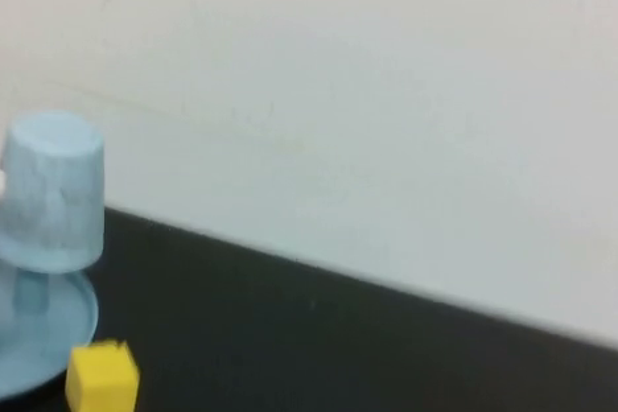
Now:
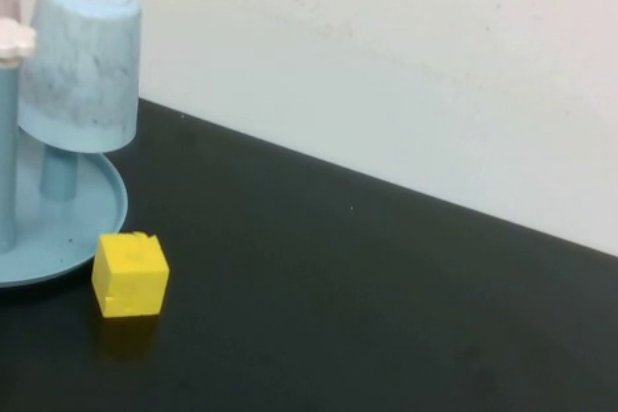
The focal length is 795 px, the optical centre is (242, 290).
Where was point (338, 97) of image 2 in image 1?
[294, 199]
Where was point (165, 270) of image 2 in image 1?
[135, 377]
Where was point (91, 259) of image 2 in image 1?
[64, 372]
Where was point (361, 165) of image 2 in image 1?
[319, 260]
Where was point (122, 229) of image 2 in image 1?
[93, 338]
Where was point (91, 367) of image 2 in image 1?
out of view
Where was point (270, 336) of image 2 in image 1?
out of view
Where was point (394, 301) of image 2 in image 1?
[353, 394]
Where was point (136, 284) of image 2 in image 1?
[107, 395]
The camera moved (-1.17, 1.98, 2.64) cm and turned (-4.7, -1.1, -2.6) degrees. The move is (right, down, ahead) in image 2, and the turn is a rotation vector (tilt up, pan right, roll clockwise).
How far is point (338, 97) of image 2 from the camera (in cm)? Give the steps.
In image 1: (294, 199)
Lens distortion: small
Without the rotation = (294, 199) rotated by (4.7, 1.1, 2.6) degrees = (316, 135)
Parallax in y = 135 − 97 = 38 px
Pixels from centre = 135 − 290 = -155 px
Depth = (focal length × move down − pixels from centre × move ahead) / parallax = (795 × 1.98 − (-155) × 2.64) / 38 = (1574.1 − (-409.2)) / 38 = 1983.3 / 38 = 52.2 cm
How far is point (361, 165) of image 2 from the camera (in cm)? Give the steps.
In image 1: (319, 260)
Lens distortion: small
Without the rotation = (319, 260) rotated by (4.7, 1.1, 2.6) degrees = (338, 198)
Parallax in y = 198 − 165 = 33 px
Pixels from centre = 198 − 290 = -92 px
Depth = (focal length × move down − pixels from centre × move ahead) / parallax = (795 × 1.98 − (-92) × 2.64) / 33 = (1574.1 − (-242.88)) / 33 = 1816.98 / 33 = 55.1 cm
